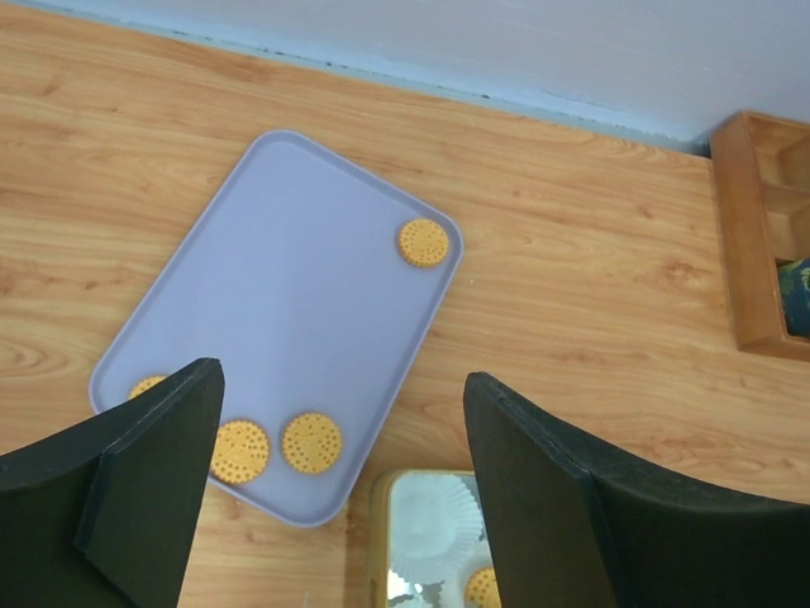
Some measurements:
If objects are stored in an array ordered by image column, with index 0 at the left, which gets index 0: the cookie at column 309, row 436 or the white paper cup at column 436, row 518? the cookie
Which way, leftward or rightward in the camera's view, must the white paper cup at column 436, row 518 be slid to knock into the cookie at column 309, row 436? leftward
